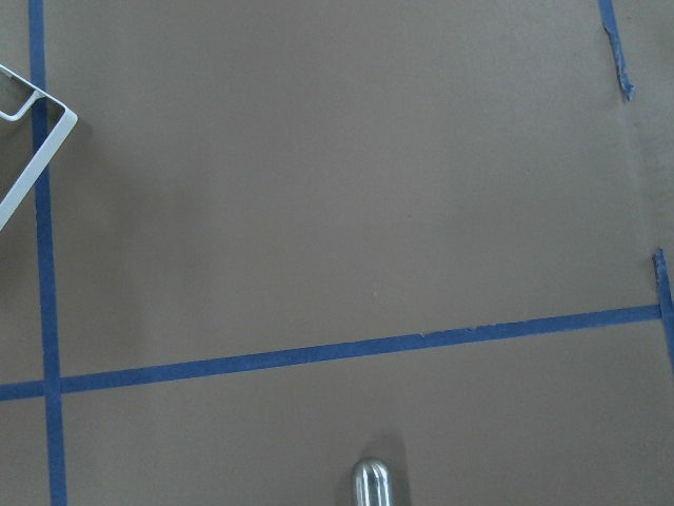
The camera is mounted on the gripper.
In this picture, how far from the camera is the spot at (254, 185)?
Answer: 32.5 cm
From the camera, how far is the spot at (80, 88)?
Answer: 32.8 cm
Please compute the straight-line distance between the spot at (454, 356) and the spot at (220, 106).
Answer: 22.6 cm
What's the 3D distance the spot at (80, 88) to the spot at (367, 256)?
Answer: 22.3 cm
